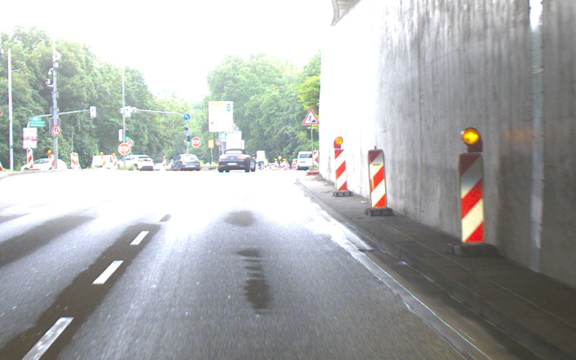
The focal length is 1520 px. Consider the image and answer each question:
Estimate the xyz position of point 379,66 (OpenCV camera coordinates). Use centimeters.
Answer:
(212, -263, 3543)

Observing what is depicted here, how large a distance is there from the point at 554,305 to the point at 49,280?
6005 millimetres

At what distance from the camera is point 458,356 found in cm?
1043

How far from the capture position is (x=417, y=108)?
27135 mm

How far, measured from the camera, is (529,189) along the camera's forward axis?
1627 cm

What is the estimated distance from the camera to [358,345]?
434 inches

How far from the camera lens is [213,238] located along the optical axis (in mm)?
22348

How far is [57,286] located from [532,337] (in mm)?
5754

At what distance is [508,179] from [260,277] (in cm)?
334

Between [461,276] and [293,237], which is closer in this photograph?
[461,276]

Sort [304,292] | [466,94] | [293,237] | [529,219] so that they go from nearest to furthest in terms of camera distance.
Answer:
1. [304,292]
2. [529,219]
3. [466,94]
4. [293,237]

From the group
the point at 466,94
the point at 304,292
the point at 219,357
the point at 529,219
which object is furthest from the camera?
the point at 466,94

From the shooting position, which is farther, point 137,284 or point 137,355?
point 137,284

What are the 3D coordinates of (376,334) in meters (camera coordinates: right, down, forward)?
(0.67, 1.16, 11.55)

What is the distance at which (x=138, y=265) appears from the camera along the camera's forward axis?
17.8 m

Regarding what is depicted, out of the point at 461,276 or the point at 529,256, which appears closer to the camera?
the point at 461,276

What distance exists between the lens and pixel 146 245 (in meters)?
21.1

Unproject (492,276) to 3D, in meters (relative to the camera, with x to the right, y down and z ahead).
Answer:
(1.96, 0.92, 14.66)

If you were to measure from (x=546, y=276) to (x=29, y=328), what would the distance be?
5.00 meters

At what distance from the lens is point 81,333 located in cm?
1172

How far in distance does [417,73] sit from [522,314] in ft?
50.6

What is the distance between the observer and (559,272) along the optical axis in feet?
48.1

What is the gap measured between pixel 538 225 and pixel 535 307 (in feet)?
12.7
